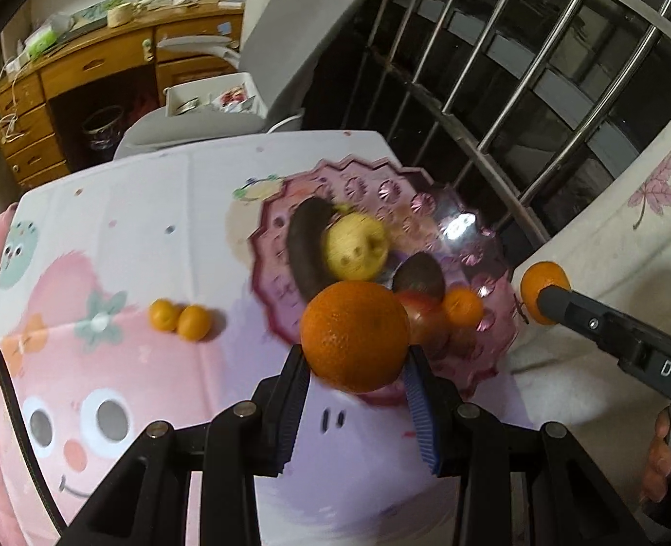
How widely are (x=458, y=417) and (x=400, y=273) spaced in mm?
230

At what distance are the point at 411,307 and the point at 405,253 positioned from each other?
13.7 centimetres

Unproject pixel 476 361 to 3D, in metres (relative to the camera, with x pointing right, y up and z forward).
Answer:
(0.128, -0.081, 0.242)

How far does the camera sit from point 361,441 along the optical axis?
0.246 m

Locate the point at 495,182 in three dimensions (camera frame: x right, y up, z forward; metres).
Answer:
(0.254, 0.147, 0.414)

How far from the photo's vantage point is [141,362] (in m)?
0.237

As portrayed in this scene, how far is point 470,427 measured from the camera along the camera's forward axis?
65 mm

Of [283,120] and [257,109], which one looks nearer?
[283,120]

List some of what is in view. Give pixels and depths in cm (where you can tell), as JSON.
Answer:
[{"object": "grey chair", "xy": [276, 60], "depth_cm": 51.6}, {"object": "pink cartoon cloth", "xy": [110, 386], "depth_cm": 21.6}, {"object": "yellow apple", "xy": [353, 250], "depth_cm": 27.4}, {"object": "white curtain", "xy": [646, 220]}, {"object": "reddish fruit", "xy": [427, 317], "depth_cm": 23.0}, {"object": "dark banana", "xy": [304, 245], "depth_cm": 26.5}]

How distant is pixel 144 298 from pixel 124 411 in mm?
118

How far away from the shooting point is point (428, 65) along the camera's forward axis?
0.480 metres

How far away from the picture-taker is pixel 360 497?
0.712 ft

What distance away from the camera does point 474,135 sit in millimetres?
449

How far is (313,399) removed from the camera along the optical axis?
0.259 meters

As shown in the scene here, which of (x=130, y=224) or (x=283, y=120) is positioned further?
(x=283, y=120)

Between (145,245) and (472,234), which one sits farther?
(472,234)

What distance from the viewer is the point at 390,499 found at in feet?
0.719

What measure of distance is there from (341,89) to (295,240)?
0.747 m
